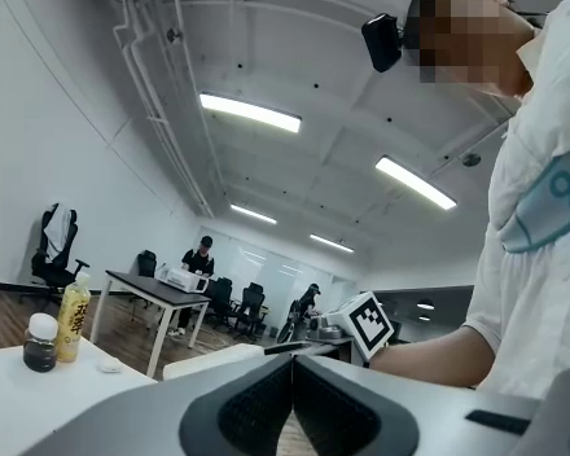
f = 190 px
From where this photo was taken, how far away is point [118, 206]? (Unit: meters)
=> 2.53m.
What's the distance to point [456, 257] from the camera position? (Unit: meters)
=> 2.86m.
Which is more close to camera, point [402, 228] or point [264, 189]?
=> Point [402, 228].
Camera-to-point [385, 218] range? (Unit: meters)
=> 4.19m.
Checking: how far is point [430, 347] from my camera right now? (Unit: meters)
=> 0.19m.
